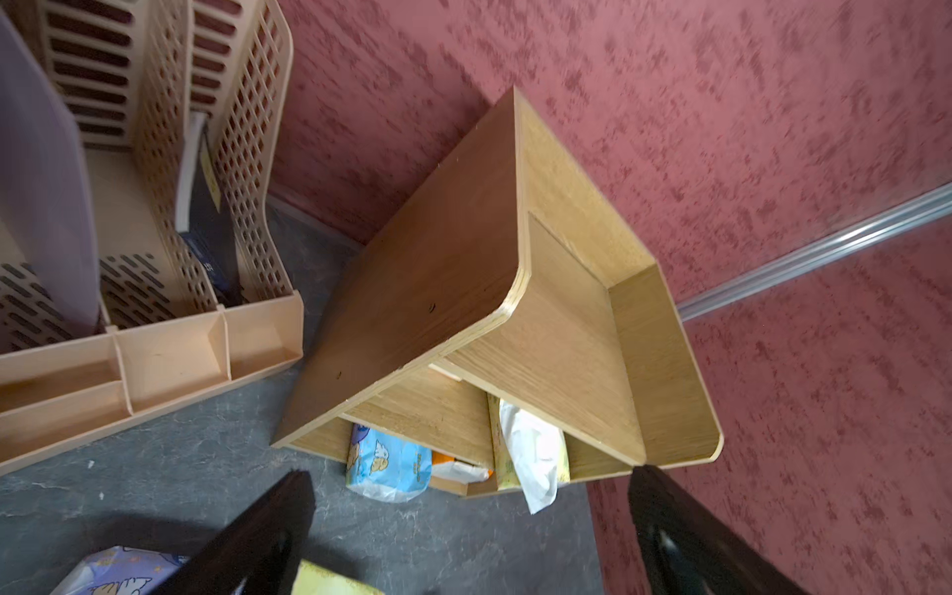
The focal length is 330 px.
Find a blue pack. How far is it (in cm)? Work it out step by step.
Location: (388, 463)
Edges: (349, 455), (428, 483)
Apparent size = sqrt((428 - 349)^2 + (483 - 455)^2) = 84 px
Real size: about 11.3 cm
Depth = focal length * real size / apparent size = 330 * 11.3 / 84 = 44.4 cm
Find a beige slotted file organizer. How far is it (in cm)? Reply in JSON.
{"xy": [140, 63], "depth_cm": 34.5}
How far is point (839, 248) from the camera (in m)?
0.68
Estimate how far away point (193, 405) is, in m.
0.37
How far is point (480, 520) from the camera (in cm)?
57.4
